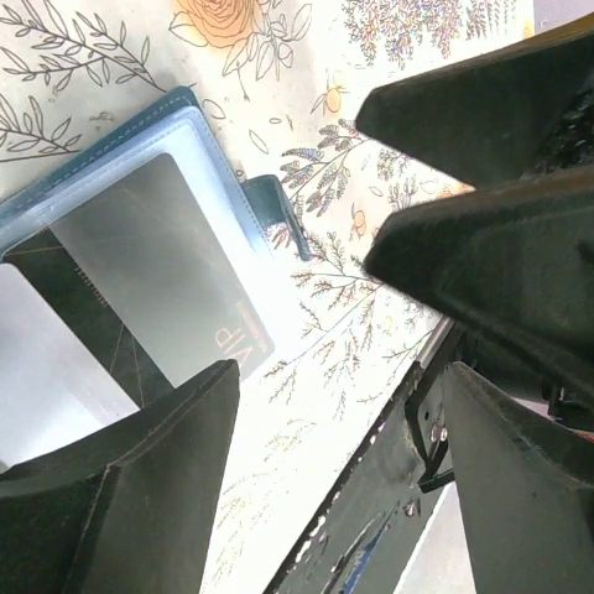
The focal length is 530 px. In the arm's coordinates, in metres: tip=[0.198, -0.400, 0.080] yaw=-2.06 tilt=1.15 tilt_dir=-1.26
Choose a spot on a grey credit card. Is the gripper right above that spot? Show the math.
Grey credit card: at (129, 271)
Spot straight below the gripper: (341, 369)
Gap right in the image ≈ -0.025 m
Gap up in the image ≈ 0.026 m
Image right, in the arm's axes = (cos(yaw), sin(yaw)) = (cos(-2.06), sin(-2.06)) = (-0.470, -0.883)
Image up, in the arm's axes = (-sin(yaw), cos(yaw)) = (0.883, -0.470)
Move = gap right × image right + gap up × image up = -0.025 × (-0.470, -0.883) + 0.026 × (0.883, -0.470) = (0.035, 0.010) m
Goal = tip + move = (0.198, -0.400) + (0.035, 0.010) = (0.233, -0.390) m
Length of the move = √(0.035² + 0.010²) = 0.036 m
Lined up (within 0.02 m)? 0.036 ≥ 0.02, so no
